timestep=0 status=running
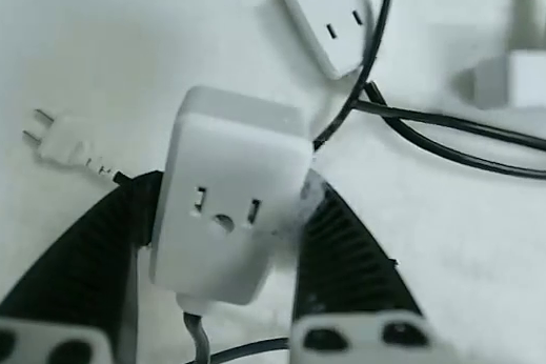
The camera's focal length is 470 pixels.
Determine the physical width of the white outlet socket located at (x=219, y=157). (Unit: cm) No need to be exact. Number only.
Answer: 4
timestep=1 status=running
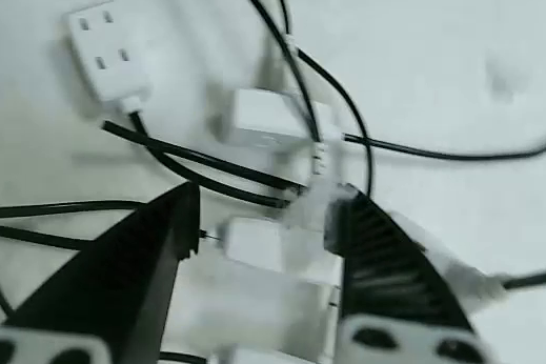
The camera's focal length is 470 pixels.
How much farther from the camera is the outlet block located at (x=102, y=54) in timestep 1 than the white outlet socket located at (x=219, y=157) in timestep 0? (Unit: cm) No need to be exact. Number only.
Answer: 11
